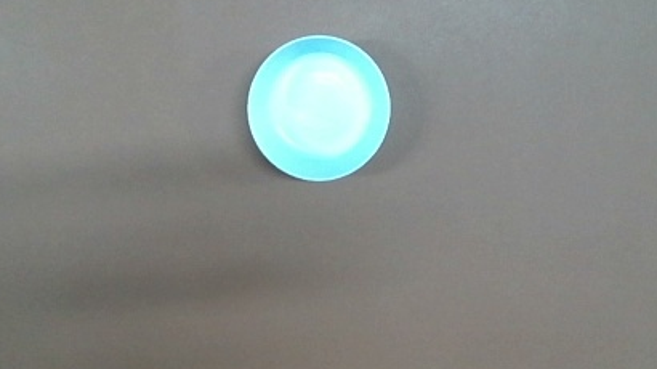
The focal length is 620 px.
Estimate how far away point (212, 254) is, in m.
0.606
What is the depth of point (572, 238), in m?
0.583
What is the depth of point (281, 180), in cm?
58.1
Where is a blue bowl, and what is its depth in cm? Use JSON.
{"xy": [319, 93], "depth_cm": 55.3}
